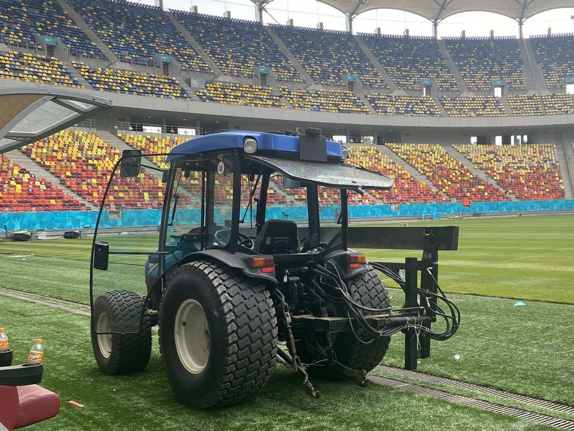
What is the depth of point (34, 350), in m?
4.531
